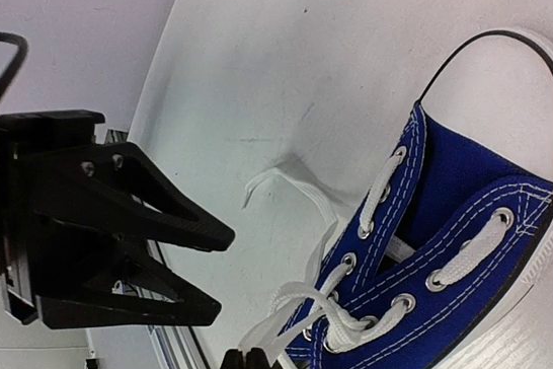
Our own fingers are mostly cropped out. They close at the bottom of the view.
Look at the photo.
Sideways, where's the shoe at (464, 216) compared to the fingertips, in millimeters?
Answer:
right: 76 millimeters
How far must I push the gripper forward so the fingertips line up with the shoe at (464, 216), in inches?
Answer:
1.2 inches
